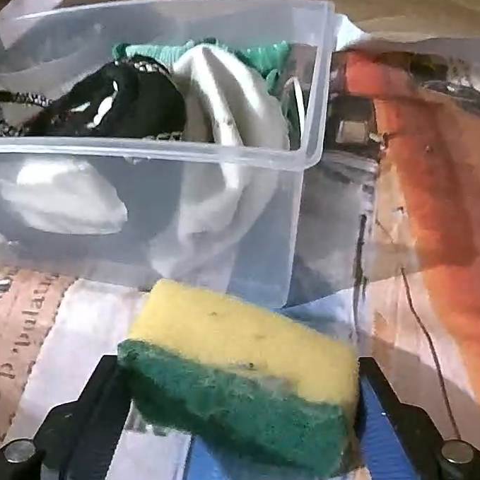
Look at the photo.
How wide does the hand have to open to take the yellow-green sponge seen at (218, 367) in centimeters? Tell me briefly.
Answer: Somewhere near 3.9 centimeters.
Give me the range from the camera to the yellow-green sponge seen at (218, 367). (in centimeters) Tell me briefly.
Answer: Maybe 10.5 centimeters.
